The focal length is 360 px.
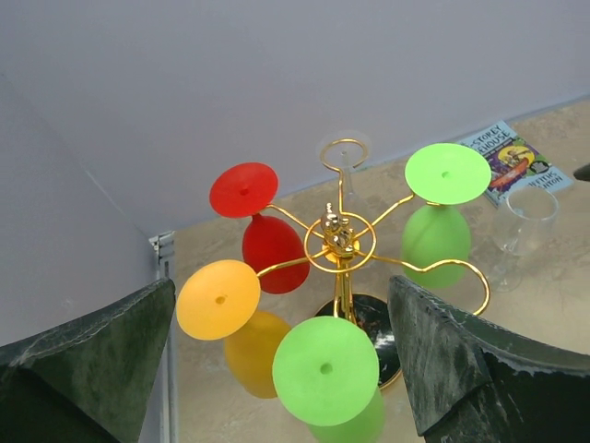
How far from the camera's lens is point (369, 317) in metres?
0.563

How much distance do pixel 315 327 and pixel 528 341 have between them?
20.0 cm

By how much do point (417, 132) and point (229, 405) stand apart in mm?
635

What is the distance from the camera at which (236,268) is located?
1.042ft

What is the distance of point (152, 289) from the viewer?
12.7 cm

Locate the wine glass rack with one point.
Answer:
(339, 242)

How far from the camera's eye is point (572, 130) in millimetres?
734

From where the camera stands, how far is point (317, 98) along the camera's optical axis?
2.141 feet

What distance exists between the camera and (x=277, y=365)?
0.258m

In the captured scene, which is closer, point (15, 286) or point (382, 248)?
point (15, 286)

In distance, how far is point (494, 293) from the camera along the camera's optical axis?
0.567 m

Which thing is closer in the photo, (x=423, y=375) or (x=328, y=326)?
(x=423, y=375)

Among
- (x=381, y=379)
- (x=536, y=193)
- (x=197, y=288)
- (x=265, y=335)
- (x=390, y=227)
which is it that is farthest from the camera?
(x=390, y=227)

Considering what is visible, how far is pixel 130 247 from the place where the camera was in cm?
70.5

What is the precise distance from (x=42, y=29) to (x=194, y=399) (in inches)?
22.34

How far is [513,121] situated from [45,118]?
0.901 meters

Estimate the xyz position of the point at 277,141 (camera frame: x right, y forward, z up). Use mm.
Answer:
(-44, 698, 161)

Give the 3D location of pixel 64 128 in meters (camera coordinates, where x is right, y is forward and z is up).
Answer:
(-0.379, 0.572, 0.154)
